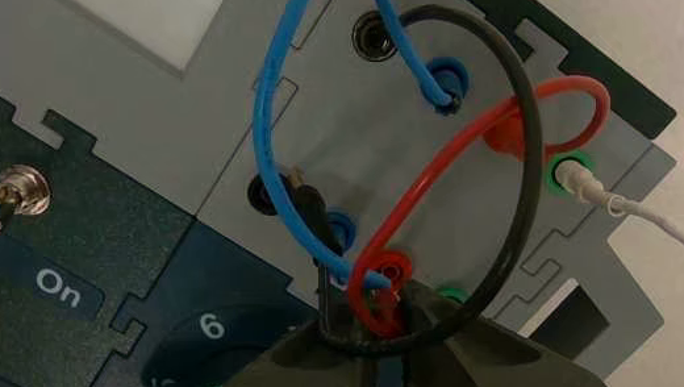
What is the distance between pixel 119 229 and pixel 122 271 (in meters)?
0.015

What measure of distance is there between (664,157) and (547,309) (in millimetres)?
66

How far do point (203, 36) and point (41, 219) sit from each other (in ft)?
0.266

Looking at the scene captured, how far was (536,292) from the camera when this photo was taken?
0.584 feet

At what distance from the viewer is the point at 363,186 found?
16.9cm

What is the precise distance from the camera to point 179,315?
0.621ft

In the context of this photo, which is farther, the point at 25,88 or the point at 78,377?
the point at 78,377

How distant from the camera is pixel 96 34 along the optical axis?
16.0 cm

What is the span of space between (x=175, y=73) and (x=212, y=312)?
0.079m

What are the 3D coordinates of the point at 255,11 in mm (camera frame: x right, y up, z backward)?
(-24, 50, -155)

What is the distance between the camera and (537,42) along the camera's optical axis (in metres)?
0.152

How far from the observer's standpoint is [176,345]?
0.194 metres

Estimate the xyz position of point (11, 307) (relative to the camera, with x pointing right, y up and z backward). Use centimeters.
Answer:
(-11.4, -3.9, -19.2)

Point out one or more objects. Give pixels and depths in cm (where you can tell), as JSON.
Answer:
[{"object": "blue plug", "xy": [443, 84], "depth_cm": 15.6}, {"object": "red wire", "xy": [429, 177]}]

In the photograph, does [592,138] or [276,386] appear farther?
[592,138]

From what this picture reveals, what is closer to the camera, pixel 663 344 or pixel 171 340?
pixel 171 340

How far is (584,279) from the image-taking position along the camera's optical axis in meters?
0.175

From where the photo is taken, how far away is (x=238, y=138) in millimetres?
167
